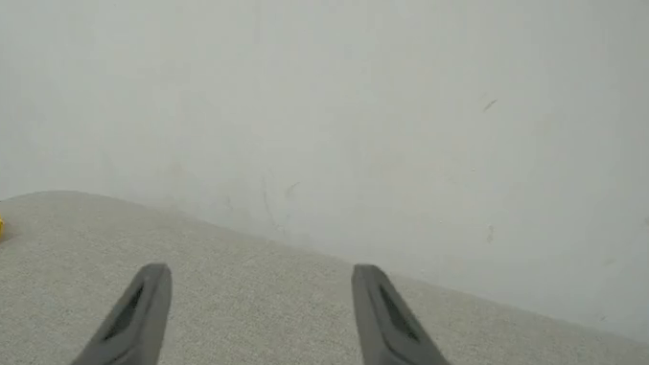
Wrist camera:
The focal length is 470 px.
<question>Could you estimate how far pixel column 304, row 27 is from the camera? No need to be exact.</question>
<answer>50 centimetres</answer>
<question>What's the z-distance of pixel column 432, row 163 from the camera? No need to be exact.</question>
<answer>50 centimetres</answer>
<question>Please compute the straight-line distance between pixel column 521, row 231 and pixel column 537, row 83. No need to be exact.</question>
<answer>14 centimetres</answer>
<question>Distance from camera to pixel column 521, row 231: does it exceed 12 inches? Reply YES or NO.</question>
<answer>YES</answer>
